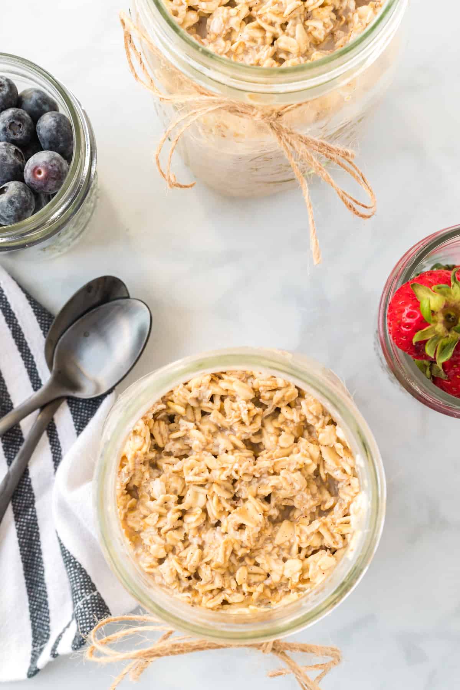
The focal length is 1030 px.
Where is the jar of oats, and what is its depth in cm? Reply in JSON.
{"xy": [239, 493], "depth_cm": 32.7}
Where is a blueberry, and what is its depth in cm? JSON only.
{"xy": [56, 134], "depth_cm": 35.6}
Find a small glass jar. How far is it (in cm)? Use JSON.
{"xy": [265, 617], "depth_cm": 32.0}
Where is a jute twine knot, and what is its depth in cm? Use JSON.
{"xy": [273, 119], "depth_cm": 31.2}
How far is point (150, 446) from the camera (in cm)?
33.1
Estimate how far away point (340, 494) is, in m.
0.327
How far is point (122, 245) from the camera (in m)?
0.395
